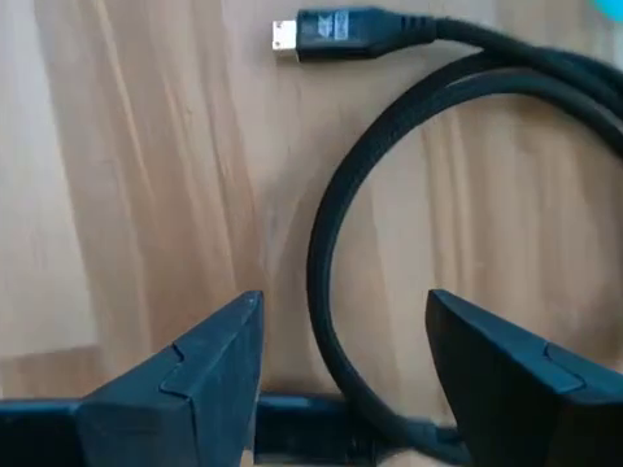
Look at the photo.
Of the two, the point at (489, 153) and the point at (501, 376), which one is farther back?
[A] the point at (489, 153)
[B] the point at (501, 376)
[A]
Along the viewing direction, how far away is the point at (615, 352)?
[A] 6.2 centimetres
[B] 13.4 centimetres
[B]
Could you estimate how far the point at (505, 33) is from the camera?
[A] 12.7 centimetres
[B] 21.1 centimetres
[A]
